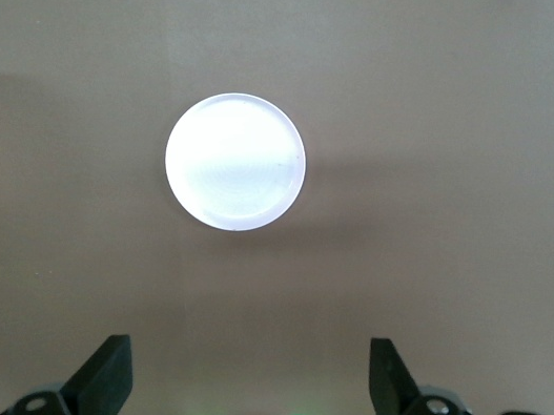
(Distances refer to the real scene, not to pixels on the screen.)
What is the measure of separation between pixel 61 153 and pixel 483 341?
692 mm

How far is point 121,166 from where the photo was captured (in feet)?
1.830

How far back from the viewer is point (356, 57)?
0.523 m

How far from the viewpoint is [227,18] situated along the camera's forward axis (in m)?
0.507

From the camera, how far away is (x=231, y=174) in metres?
0.559

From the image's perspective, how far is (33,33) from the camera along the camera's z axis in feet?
1.666

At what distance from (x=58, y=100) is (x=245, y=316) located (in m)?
0.401

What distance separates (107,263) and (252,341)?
0.818ft

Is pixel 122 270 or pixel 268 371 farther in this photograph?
pixel 268 371

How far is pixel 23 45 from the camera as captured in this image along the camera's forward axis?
0.512m

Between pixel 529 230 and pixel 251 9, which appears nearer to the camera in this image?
pixel 251 9

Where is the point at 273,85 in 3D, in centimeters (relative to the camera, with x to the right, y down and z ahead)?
(-0.4, -16.0, 53.1)

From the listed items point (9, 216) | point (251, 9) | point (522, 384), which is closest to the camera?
point (251, 9)

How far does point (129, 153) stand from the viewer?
553mm

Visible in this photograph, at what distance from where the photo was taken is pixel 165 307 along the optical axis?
61.9cm

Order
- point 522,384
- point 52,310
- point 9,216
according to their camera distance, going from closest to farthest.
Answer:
point 9,216 → point 52,310 → point 522,384

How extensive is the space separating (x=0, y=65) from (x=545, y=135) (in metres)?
0.734

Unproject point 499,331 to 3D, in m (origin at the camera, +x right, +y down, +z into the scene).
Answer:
(0.354, 0.197, 0.642)

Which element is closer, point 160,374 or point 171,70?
point 171,70

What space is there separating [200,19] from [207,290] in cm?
37.7

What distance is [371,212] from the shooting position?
0.582m

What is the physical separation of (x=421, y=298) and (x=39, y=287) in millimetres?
575

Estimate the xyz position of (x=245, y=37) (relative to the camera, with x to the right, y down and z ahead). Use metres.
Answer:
(-0.040, -0.217, 0.514)
